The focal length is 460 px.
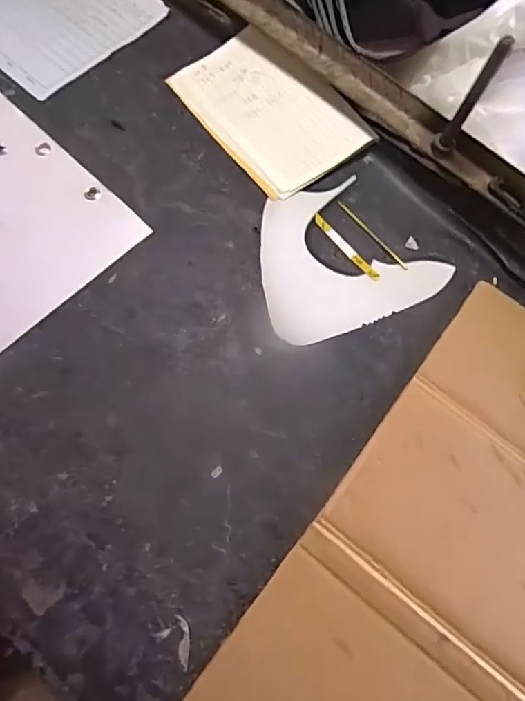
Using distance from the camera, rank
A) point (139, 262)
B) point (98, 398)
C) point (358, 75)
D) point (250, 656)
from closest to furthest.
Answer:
point (250, 656)
point (98, 398)
point (139, 262)
point (358, 75)

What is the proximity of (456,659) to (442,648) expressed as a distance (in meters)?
0.012

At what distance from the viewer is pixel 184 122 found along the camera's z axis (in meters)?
0.529

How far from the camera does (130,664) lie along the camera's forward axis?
0.343m

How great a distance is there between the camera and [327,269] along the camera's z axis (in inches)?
18.53

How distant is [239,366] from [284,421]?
0.216ft

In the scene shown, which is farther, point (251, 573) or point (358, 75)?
point (358, 75)

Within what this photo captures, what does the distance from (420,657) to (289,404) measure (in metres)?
0.219

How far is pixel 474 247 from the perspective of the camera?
50.1 centimetres

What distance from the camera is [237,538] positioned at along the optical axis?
0.373m

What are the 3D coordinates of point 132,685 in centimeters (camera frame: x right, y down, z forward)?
(-9.6, 24.8, 34.1)

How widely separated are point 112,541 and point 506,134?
560 mm

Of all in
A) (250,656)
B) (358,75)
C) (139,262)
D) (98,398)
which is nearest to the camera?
(250,656)

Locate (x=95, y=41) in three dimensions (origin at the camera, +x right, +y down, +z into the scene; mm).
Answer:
(-203, -375, 561)

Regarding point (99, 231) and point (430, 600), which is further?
point (99, 231)

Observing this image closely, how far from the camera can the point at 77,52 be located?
549 mm

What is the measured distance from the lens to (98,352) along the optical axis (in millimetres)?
421

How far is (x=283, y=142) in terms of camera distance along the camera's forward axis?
51.9 cm

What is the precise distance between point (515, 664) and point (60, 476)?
1.271 feet

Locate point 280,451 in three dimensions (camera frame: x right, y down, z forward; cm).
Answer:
(1.5, 8.8, 40.2)

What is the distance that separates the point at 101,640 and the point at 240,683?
0.109 m

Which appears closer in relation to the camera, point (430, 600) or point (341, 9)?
point (430, 600)

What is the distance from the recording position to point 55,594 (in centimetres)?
35.4
